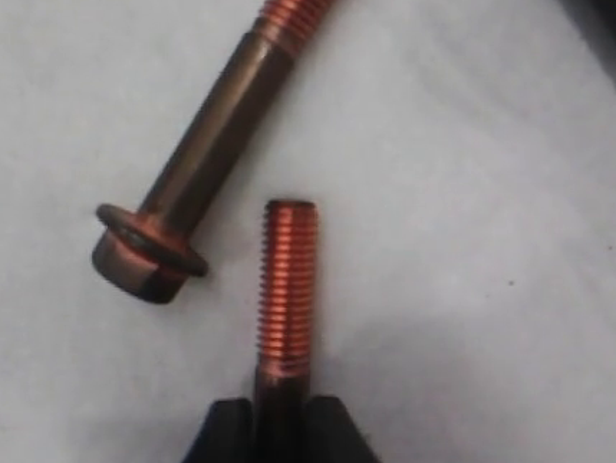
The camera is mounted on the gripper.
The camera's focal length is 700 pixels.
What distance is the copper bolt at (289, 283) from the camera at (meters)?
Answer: 0.106
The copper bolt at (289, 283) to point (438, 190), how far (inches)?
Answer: 1.2
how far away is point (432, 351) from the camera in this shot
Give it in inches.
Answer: 4.7
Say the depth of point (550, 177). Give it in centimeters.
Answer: 11.5
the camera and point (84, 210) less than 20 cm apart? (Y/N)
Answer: Y
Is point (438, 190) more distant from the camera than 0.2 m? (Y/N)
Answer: N
